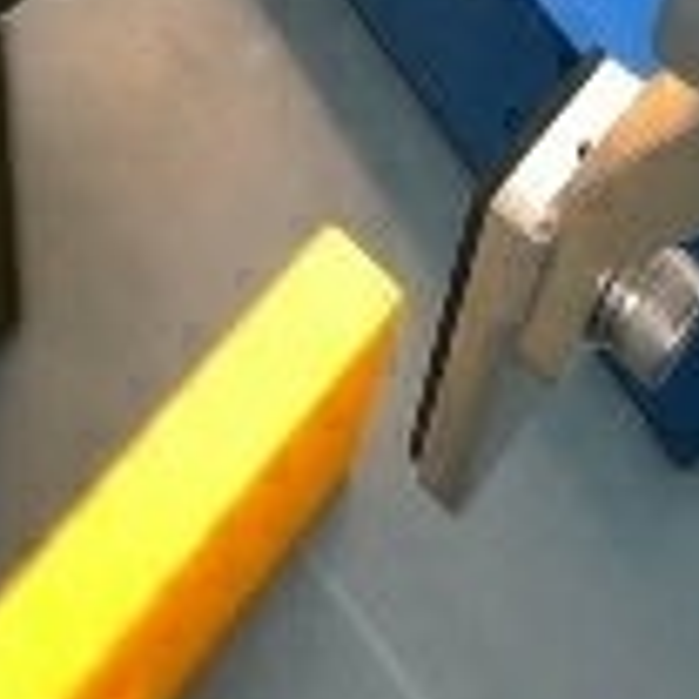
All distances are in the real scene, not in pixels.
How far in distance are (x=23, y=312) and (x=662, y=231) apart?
0.619 ft

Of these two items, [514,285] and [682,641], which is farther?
[682,641]

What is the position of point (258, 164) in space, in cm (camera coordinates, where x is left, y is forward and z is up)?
(2.6, 29.9, 3.9)

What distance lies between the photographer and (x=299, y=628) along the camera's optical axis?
23.8cm

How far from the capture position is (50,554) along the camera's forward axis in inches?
6.94

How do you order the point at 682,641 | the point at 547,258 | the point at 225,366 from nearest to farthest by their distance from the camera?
the point at 547,258 → the point at 225,366 → the point at 682,641

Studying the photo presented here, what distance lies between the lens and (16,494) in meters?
0.24

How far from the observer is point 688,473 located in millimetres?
280

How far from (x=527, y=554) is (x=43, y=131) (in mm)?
155

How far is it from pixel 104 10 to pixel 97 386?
0.341 feet

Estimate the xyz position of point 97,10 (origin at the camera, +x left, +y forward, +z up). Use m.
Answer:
(0.077, 0.313, 0.078)

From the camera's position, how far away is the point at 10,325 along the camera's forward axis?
0.26 meters

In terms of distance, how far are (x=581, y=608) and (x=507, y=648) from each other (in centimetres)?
2.1

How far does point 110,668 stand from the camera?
0.573 feet

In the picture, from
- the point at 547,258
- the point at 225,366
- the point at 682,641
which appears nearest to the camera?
the point at 547,258

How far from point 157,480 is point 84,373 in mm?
77

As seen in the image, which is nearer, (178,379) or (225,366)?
(225,366)

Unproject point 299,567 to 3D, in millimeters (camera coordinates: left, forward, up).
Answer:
(12, 245, -38)

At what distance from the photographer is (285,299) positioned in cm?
21.1

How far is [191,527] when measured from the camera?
184 mm

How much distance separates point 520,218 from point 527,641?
0.15m

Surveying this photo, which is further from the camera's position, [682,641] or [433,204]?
[433,204]

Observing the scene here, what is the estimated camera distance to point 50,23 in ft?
1.01
